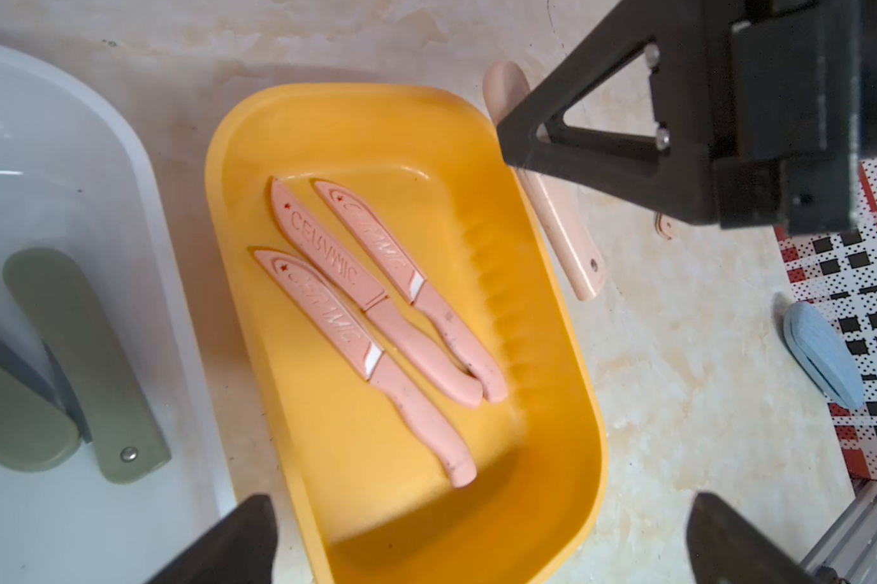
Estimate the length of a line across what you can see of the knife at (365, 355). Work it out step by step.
Actual size ≈ 16.9 cm
Opposite edges: (274, 251), (473, 479)
Apparent size = √((473 - 274)² + (479 - 251)²) = 303 px
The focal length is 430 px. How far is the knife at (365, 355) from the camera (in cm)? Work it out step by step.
Depth = focal length · actual size / apparent size = 430 · 16.9 / 303 = 24.0 cm
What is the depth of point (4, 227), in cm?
17.7
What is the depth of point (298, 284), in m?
0.236
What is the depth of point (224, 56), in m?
0.245
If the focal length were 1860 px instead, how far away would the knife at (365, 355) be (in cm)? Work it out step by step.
Depth = focal length · actual size / apparent size = 1860 · 16.9 / 303 = 103.7 cm
